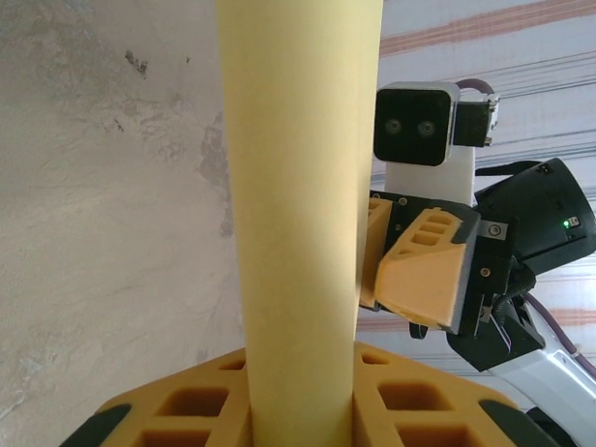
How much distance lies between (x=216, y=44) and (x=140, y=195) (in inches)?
11.40

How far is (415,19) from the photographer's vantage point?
24.10 inches

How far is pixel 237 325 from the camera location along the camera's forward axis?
20.07 inches

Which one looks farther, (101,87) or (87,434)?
(101,87)

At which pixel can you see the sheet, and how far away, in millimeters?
[299, 184], 50 millimeters

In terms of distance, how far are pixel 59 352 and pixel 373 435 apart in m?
0.268

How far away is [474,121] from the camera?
18.8 cm

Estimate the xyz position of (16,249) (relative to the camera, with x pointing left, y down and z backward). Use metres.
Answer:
(0.174, 0.016, -0.231)

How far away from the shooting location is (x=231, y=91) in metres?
0.050

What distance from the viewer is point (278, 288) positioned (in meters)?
0.054

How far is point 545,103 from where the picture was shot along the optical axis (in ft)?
1.955

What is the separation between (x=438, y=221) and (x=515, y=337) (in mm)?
180

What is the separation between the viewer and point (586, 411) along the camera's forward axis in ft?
1.077

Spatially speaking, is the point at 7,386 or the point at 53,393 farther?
the point at 53,393

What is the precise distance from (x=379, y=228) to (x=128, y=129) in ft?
0.856

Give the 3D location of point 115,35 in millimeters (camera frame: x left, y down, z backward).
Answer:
(162, -167, -330)

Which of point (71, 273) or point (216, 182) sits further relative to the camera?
point (216, 182)

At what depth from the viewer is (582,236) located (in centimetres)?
24.2
